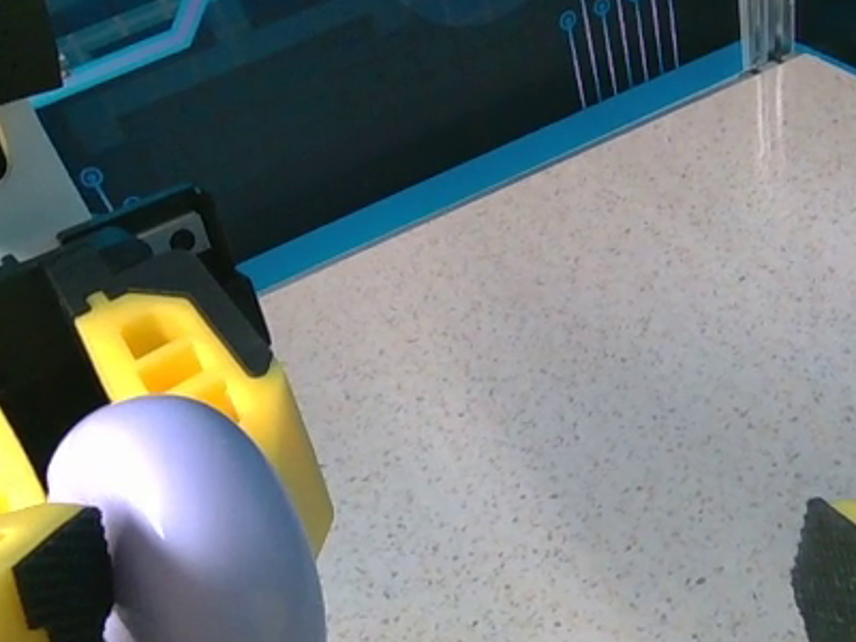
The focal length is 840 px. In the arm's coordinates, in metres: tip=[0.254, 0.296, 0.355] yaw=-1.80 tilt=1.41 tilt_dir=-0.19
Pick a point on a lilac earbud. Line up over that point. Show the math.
Lilac earbud: pixel (215, 632)
Where the gripper would land: below the image
Error right in the image ~ -0.026 m
Error up in the image ~ -0.006 m (measured parallel to the ground, though from here the point appears above the landing spot)
Image right, in the arm's axes = (cos(yaw), sin(yaw)) = (cos(-1.80), sin(-1.80)) = (-0.227, -0.974)
Image up, in the arm's axes = (-sin(yaw), cos(yaw)) = (0.974, -0.227)
Move = error right * image right + error up * image up = -0.026 * (-0.227, -0.974) + (-0.006) * (0.974, -0.227) = (0.000, 0.027) m
Target = tip + move = (0.254, 0.296) + (0.000, 0.027) = (0.254, 0.323) m
Length of the move = sqrt(0.000**2 + 0.027**2) = 0.027 m
Lined up before the move (within 0.02 m)? 0.027 >= 0.02, so no
